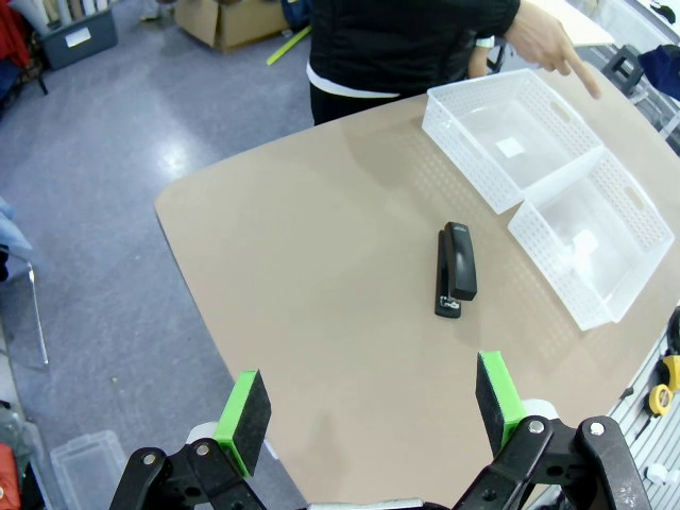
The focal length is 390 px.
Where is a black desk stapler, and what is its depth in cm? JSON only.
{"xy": [457, 273], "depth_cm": 42.2}
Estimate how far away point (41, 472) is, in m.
0.844
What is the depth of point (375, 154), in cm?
55.8
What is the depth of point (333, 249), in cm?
47.9
